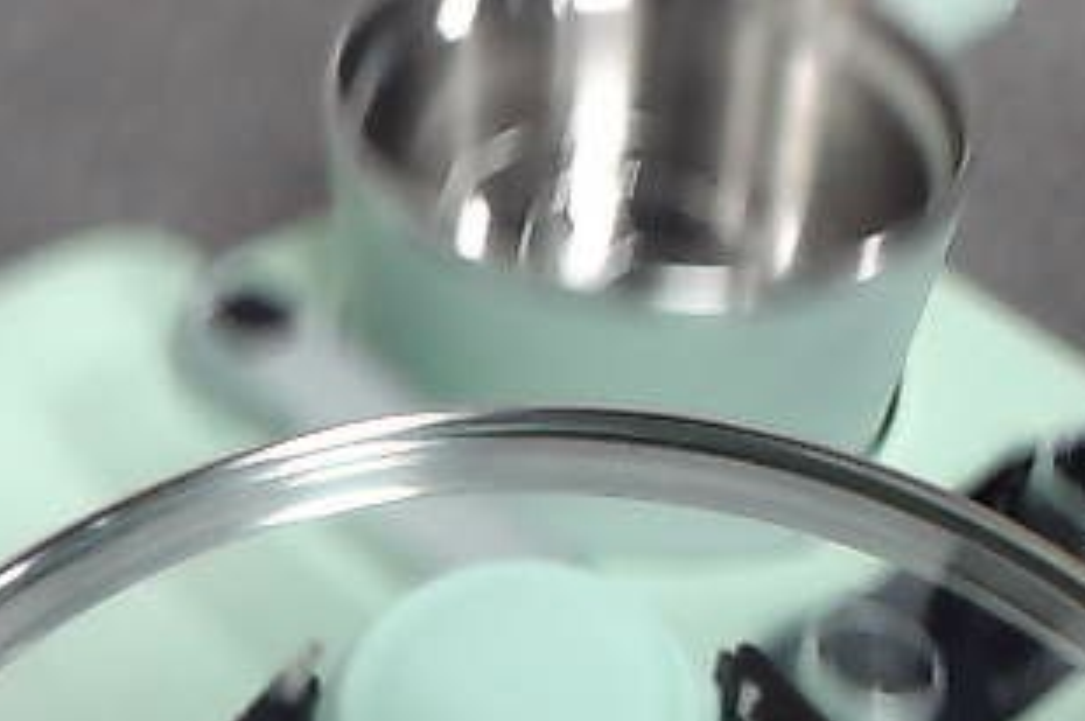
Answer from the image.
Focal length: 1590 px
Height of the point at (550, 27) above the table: 0.119 m.
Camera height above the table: 0.362 m.
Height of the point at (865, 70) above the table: 0.122 m.
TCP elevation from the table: 0.255 m.
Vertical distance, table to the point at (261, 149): 0.000 m.
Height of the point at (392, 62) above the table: 0.127 m.
